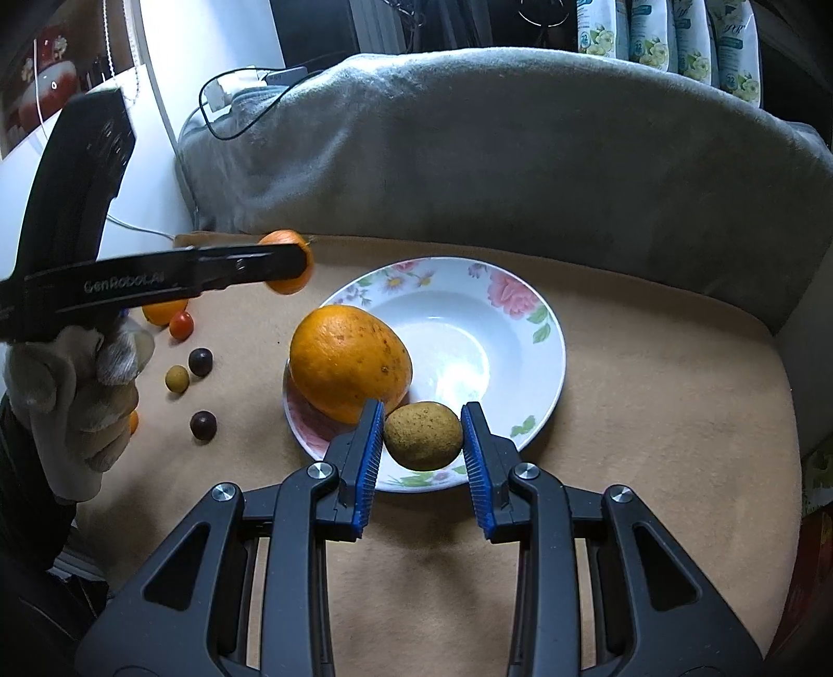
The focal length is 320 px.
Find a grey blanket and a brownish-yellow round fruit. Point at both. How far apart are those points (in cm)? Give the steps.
Grey blanket: pixel (495, 155), depth ≈ 21.1 cm
Brownish-yellow round fruit: pixel (423, 435), depth ≈ 10.4 cm
Gap across the image ≈ 17.5 cm
Depth gap = 21.1 - 10.4 = 10.7 cm
Total distance = sqrt(gap across the image^2 + depth gap^2) = sqrt(17.5^2 + 10.7^2) = 20.5 cm
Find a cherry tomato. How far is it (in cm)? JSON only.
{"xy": [180, 323], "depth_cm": 29.2}
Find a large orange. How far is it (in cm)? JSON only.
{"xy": [349, 359], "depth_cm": 15.7}
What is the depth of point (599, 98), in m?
0.145
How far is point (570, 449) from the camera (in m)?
0.162
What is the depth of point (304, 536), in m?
0.055
